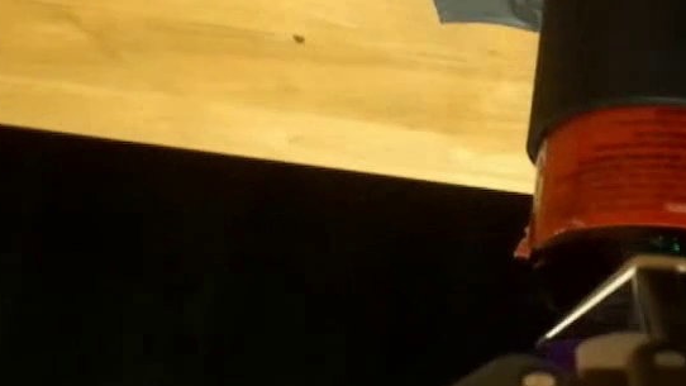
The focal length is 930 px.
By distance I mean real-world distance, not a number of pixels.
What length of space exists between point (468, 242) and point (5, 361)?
0.363 metres

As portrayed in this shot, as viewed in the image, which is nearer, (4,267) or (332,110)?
(332,110)

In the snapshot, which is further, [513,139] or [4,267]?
[4,267]

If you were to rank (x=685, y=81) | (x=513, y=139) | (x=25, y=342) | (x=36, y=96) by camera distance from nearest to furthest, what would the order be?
(x=685, y=81)
(x=513, y=139)
(x=36, y=96)
(x=25, y=342)

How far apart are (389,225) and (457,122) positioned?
0.998 ft

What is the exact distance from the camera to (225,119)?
1.630ft

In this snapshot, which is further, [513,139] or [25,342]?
[25,342]

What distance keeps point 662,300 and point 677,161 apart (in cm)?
8.9

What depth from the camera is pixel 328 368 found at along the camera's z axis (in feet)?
2.335

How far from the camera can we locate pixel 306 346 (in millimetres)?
721

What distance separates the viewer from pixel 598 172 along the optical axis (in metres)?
0.227

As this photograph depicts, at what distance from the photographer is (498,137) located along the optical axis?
0.447 m

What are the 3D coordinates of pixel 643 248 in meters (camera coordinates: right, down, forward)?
(0.072, 0.014, 0.216)

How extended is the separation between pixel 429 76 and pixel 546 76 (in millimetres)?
145

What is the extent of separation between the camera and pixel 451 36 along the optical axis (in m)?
0.360

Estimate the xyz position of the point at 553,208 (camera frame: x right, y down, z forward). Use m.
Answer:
(0.054, 0.004, 0.235)

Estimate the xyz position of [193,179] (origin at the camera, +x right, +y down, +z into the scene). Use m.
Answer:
(-0.118, -0.011, 0.787)

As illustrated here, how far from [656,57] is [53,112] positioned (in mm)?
391

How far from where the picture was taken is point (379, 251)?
73.3 cm

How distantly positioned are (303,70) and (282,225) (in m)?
0.352

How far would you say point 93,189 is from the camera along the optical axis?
80.4 cm

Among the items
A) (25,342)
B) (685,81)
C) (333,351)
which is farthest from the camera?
(25,342)

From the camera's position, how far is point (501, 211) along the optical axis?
72.1cm
